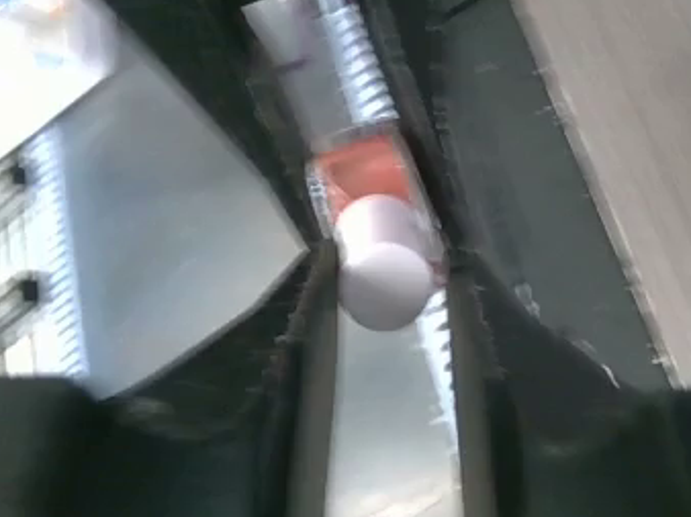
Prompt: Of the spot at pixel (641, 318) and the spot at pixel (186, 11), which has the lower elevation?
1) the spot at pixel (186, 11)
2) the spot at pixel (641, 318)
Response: 2) the spot at pixel (641, 318)

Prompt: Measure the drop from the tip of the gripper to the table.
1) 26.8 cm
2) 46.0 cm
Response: 1) 26.8 cm

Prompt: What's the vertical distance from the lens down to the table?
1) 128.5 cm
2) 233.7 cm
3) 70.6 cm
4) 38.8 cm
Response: 4) 38.8 cm

